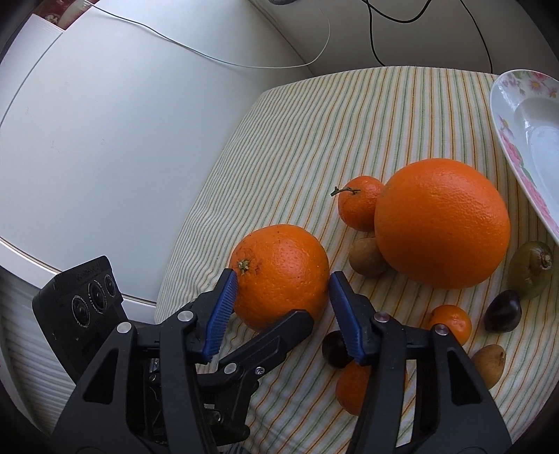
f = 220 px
Camera distance of the mandarin at [360, 203]? -> roughly 11.4 centimetres
Camera distance of the surface at [225, 128]? -> roughly 32.0 centimetres
Camera distance of the surface at [242, 132]? -> roughly 29.3 centimetres
